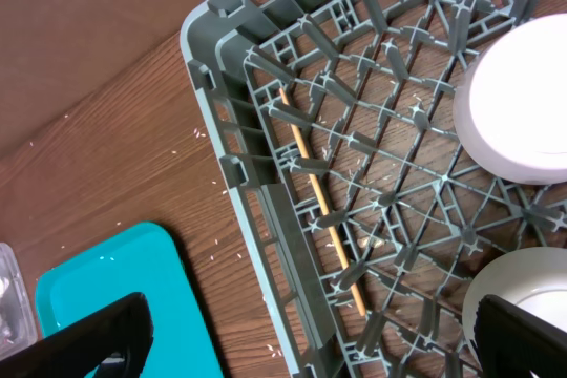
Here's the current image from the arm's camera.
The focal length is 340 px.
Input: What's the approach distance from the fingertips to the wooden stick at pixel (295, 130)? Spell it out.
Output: twenty-six centimetres
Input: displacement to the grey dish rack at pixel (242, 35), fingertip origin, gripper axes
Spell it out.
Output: left: seven centimetres; up: seven centimetres; forward: thirty centimetres
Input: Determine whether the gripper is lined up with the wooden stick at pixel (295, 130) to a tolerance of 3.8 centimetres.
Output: yep
